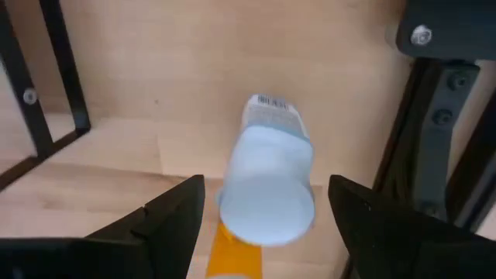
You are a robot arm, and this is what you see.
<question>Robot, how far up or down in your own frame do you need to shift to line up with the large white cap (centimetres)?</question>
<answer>Down by 0.3 centimetres.</answer>
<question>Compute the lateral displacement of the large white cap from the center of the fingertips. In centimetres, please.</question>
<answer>Left by 0.3 centimetres.</answer>
